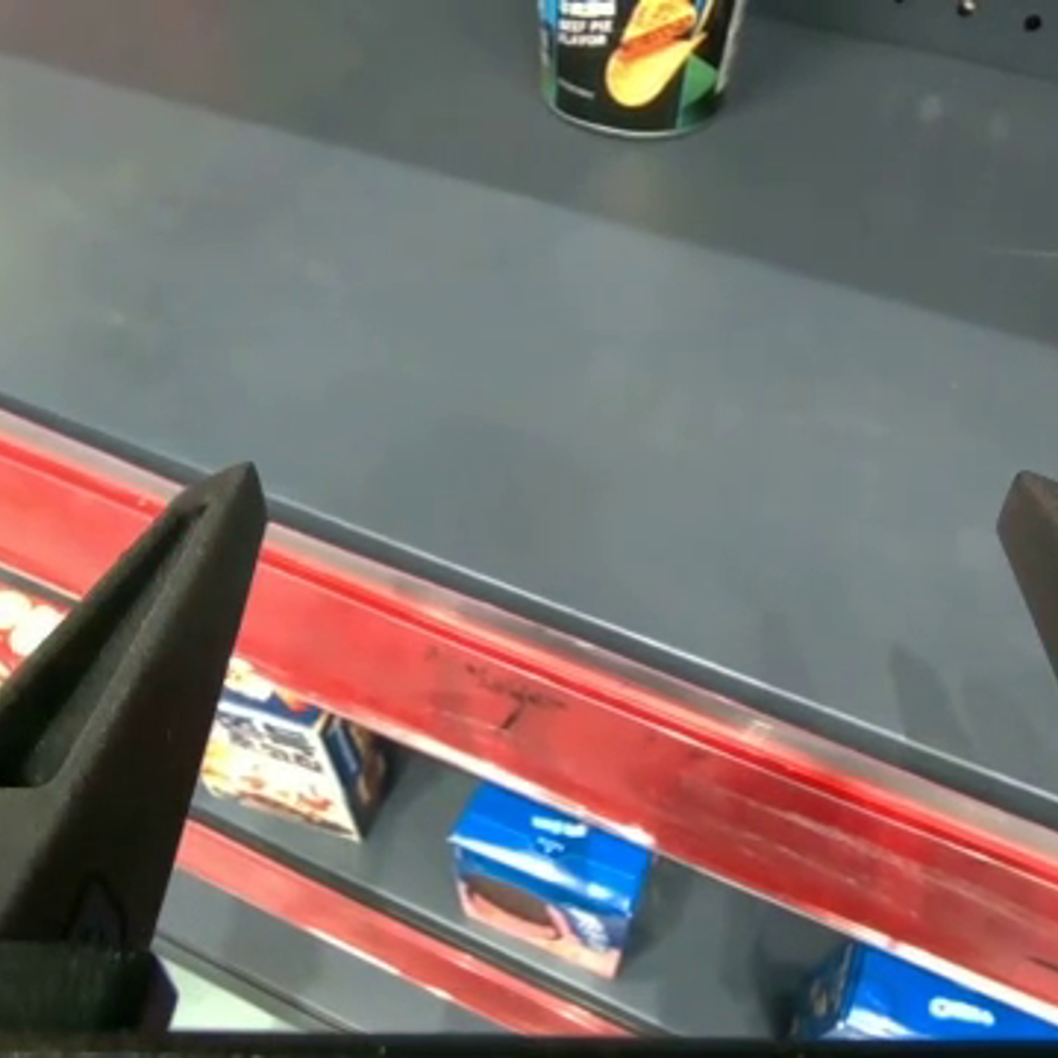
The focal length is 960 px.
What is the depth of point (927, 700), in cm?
22.6
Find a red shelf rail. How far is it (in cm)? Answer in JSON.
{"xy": [794, 818], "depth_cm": 23.2}
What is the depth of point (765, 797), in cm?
23.2
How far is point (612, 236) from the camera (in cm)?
31.7
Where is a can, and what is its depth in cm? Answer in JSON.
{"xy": [639, 54], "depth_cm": 32.9}
